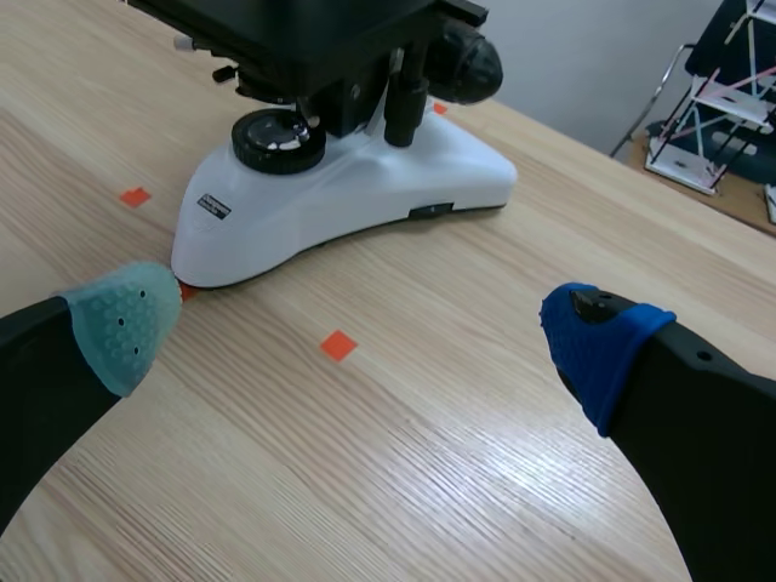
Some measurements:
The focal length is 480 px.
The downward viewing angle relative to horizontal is 51°.
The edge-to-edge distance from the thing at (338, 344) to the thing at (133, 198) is 0.198 meters.
